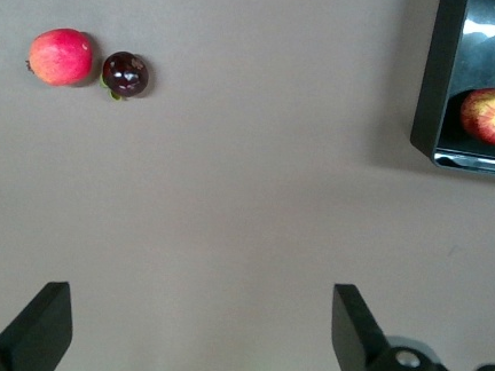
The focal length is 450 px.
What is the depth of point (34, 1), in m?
0.61
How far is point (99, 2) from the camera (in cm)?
61.0
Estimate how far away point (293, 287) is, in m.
0.67
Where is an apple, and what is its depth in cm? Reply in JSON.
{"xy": [492, 111], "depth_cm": 55.0}
